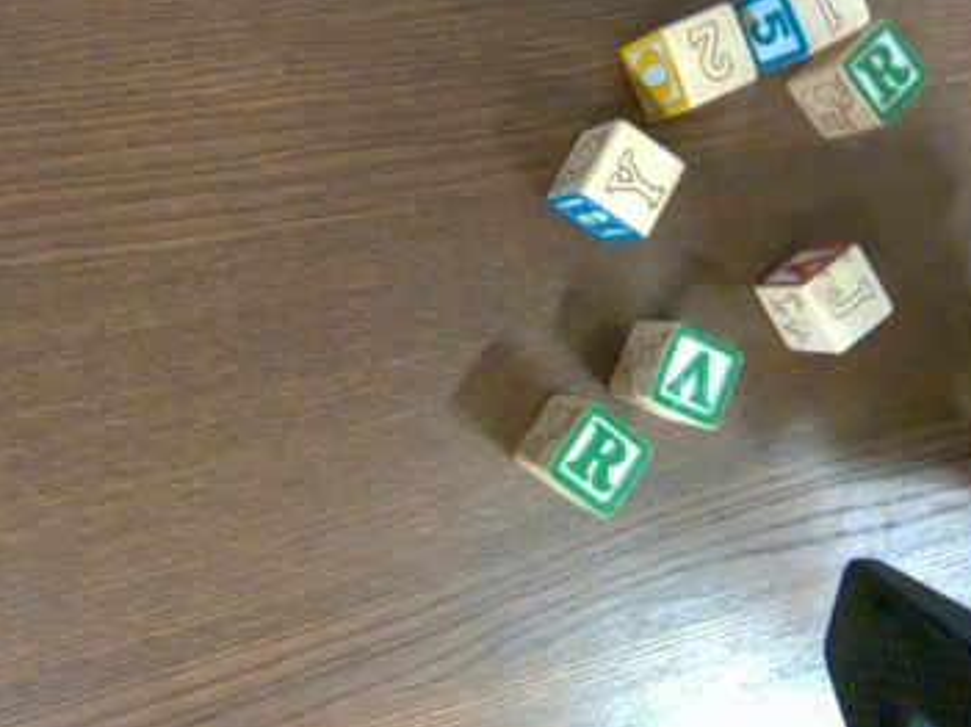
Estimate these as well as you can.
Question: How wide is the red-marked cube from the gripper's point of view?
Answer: 4.1 cm

